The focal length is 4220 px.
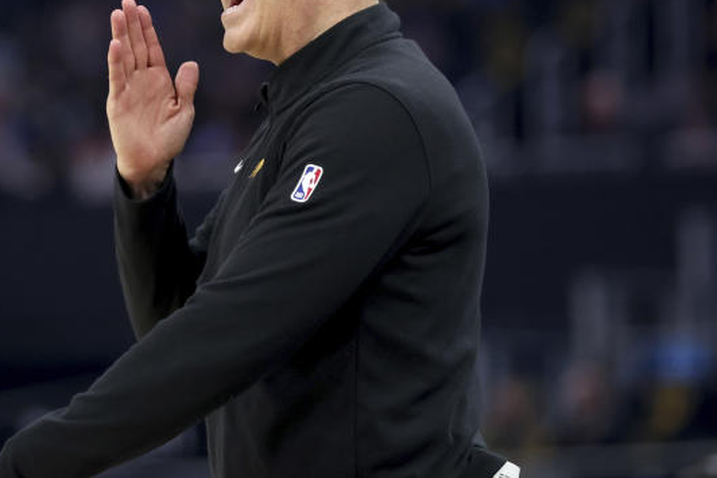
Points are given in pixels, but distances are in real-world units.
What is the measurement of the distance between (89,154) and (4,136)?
841mm

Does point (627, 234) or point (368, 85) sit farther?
point (627, 234)

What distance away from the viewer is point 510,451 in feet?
74.2

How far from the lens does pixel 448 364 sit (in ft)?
19.9

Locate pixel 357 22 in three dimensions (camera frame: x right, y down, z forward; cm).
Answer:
(0, -33, 648)

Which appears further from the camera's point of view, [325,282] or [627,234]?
[627,234]

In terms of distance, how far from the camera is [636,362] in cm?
2429

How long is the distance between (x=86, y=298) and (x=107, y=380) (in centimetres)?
2117

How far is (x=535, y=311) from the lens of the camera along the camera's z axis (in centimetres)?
2638

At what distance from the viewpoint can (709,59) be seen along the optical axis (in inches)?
1122

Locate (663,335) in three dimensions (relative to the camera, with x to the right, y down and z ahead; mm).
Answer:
(1747, 555, 24228)

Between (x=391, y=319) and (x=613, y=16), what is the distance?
2274 centimetres

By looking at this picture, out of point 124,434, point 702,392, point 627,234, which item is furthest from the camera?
point 627,234

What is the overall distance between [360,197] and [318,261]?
0.44 feet

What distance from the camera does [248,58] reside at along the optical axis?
29.6m

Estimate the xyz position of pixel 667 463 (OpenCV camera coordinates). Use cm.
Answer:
(159, 116, 2183)

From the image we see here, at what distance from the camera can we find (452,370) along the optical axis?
6.08m

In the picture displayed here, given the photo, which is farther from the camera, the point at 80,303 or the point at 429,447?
the point at 80,303

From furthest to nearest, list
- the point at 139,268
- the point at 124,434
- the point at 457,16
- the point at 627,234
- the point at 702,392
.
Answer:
the point at 457,16 > the point at 627,234 > the point at 702,392 > the point at 139,268 > the point at 124,434

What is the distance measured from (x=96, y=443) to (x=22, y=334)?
834 inches

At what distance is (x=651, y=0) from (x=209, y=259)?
23.2 meters

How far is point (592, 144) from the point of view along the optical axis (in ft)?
88.9

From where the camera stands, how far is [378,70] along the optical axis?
6236mm
